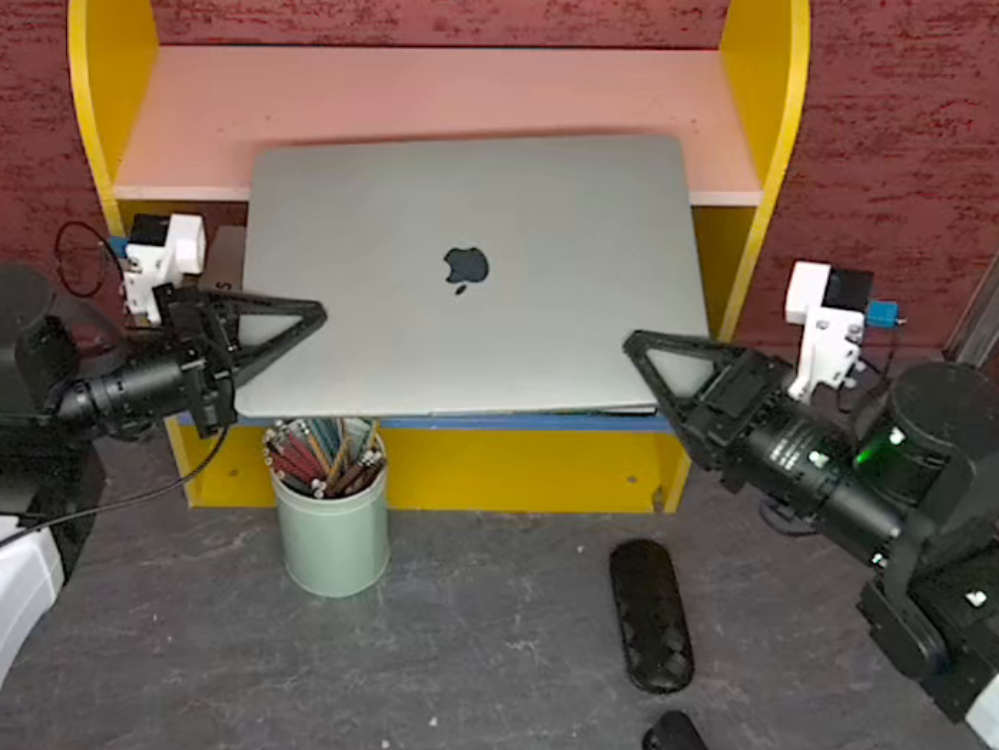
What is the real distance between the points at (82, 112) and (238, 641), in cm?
50.2
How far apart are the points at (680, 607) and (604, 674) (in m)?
0.098
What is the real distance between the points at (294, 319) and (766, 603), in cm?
59.6
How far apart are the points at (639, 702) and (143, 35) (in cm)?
73.6
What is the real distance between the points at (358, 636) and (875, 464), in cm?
57.8
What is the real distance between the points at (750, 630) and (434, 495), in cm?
34.0
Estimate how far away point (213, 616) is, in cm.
101.3
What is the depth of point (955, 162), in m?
1.070
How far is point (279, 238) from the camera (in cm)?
71.9
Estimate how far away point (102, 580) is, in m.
1.037
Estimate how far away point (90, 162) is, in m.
0.764
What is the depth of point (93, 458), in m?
0.618
